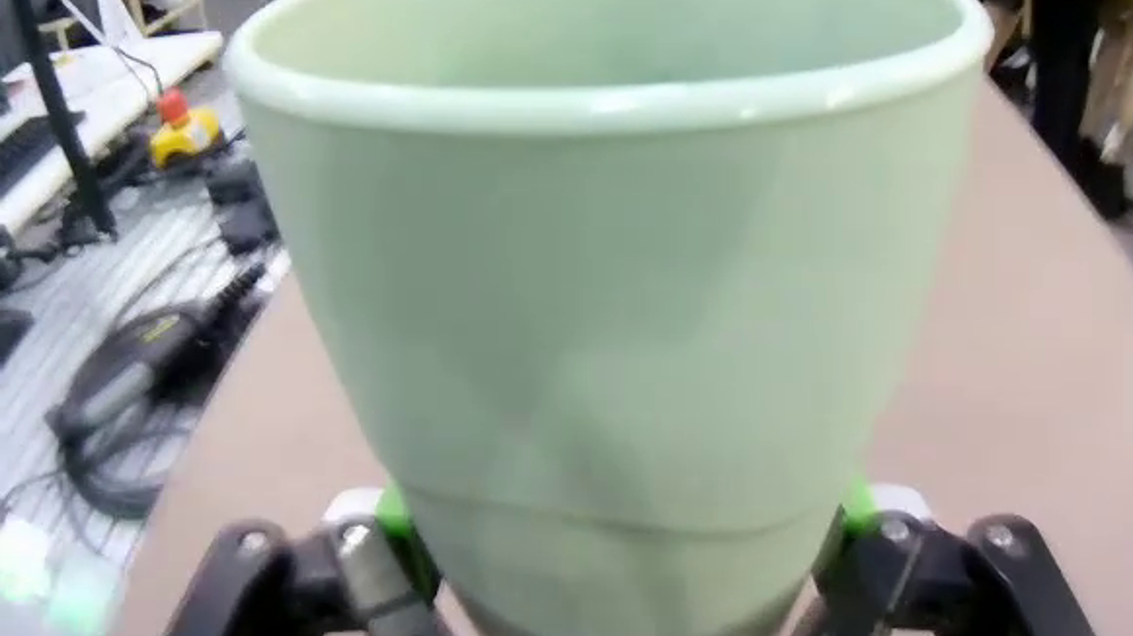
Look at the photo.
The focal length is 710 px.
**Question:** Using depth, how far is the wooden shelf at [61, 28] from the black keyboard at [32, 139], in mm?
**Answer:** Just about 1974 millimetres.

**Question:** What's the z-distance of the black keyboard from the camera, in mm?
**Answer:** Looks like 754 millimetres.

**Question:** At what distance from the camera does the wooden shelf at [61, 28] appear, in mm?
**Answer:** 2054 millimetres.

